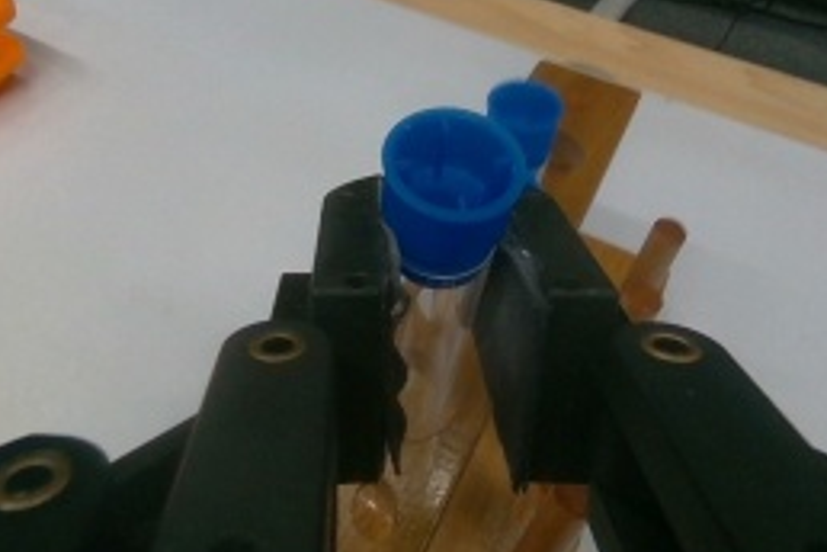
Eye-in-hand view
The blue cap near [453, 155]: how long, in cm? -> My estimate is 2 cm.
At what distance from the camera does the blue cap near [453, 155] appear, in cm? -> Maybe 7 cm.
